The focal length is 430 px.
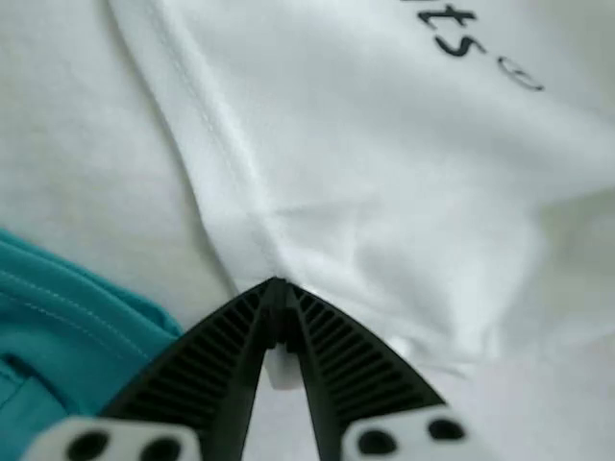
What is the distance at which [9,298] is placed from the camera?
0.126 meters

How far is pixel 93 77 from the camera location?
0.119 m

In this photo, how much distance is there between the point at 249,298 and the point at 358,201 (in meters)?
0.040

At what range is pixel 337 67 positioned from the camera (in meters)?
0.114

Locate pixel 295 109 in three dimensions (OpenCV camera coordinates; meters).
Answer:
(-0.003, -0.033, 0.118)

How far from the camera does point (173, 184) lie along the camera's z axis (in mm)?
123

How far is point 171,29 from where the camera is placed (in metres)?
0.115

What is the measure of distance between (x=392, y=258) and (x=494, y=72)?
5.5 centimetres

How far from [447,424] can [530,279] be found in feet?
0.211

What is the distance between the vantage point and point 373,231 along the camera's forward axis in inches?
4.78

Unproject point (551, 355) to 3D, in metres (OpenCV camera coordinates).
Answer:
(0.070, 0.036, 0.125)

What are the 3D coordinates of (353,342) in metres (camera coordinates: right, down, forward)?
(0.010, 0.024, 0.095)

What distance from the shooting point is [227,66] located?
117 mm

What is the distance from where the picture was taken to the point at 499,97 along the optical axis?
112 mm

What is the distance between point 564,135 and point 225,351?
10.0 cm

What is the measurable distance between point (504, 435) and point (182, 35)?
0.147 m

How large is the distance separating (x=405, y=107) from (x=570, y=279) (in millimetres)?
66

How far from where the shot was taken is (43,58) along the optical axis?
0.390ft
